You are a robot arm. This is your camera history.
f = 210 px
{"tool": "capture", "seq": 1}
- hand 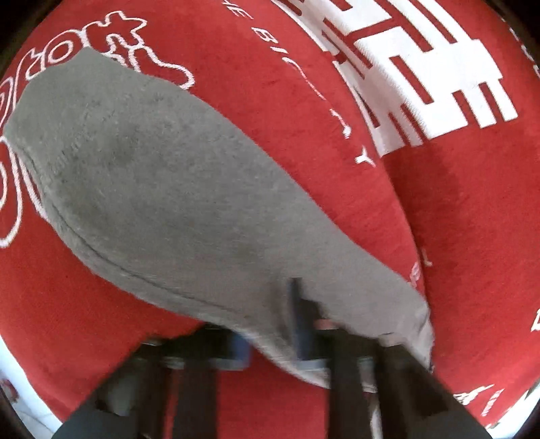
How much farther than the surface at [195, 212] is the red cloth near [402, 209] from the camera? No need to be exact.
about 16 cm
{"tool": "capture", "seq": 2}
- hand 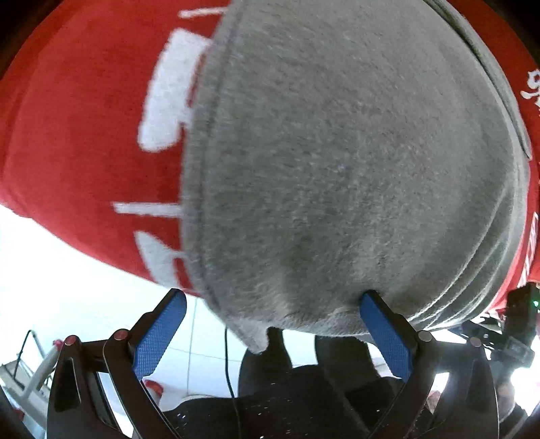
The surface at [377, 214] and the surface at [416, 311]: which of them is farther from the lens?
the surface at [416, 311]
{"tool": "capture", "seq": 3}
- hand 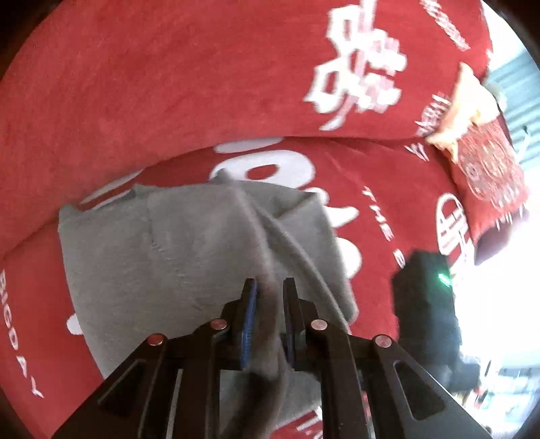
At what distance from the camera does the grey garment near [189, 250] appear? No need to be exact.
about 15 cm
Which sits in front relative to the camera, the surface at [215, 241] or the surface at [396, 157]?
the surface at [215, 241]
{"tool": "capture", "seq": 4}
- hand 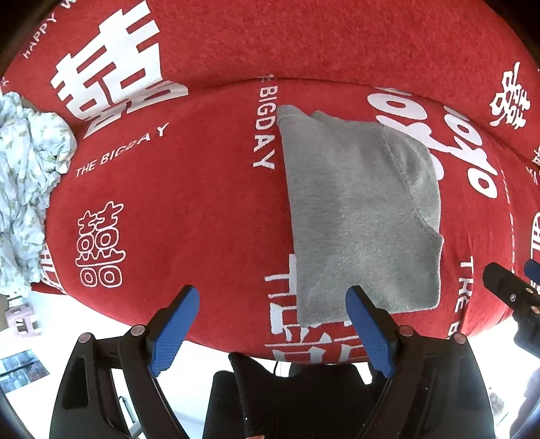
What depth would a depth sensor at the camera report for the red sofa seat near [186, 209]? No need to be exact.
about 34 cm
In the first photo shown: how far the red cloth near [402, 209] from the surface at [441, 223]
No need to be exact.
about 7 cm
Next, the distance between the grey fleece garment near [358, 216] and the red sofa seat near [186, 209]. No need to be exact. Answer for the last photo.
about 27 cm
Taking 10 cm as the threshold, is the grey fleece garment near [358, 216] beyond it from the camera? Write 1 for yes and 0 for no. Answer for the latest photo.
1
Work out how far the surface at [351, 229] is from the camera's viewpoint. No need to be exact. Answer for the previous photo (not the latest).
about 27 cm
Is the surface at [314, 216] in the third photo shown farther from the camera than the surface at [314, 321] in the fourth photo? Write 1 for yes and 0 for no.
0
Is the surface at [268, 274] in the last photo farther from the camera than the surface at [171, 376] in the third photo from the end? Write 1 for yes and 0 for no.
0
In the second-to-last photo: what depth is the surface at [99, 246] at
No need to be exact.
about 15 cm
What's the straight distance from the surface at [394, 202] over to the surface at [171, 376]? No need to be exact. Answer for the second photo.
about 138 cm
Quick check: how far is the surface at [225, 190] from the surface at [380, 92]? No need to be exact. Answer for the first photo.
about 29 cm
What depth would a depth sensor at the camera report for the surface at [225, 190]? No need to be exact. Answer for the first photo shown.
about 11 cm
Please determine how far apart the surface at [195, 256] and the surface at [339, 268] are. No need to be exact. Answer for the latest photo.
about 22 cm
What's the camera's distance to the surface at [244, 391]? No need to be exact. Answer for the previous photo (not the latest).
about 12 cm
